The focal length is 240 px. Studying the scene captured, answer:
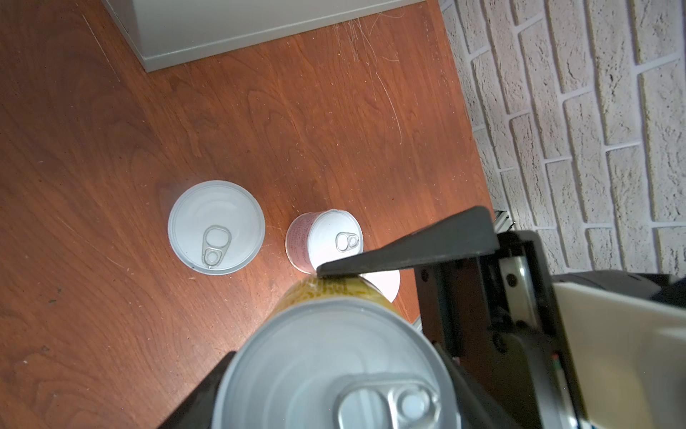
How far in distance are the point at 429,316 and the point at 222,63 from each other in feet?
1.020

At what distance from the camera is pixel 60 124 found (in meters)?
0.198

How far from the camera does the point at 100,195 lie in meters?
0.209

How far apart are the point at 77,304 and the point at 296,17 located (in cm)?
34.7

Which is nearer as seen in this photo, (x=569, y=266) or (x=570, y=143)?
(x=570, y=143)

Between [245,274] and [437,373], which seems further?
[245,274]

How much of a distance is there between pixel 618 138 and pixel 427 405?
2.120ft

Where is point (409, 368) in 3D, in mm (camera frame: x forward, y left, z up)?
(75, -23, -42)

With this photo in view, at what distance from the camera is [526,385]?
0.096m

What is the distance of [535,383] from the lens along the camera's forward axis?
94 millimetres

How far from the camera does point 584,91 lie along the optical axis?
1.468 ft

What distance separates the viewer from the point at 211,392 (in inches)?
2.81

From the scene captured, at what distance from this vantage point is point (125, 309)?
0.217 metres

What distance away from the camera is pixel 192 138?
25.0 cm

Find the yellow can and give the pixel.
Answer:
(326, 293)

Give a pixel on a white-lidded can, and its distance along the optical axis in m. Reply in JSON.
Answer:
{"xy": [216, 207], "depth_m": 0.205}

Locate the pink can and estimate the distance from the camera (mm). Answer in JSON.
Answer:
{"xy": [297, 241], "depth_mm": 275}

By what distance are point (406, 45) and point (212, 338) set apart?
52.8 centimetres

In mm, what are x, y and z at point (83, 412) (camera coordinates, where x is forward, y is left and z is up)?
(200, 211, -147)
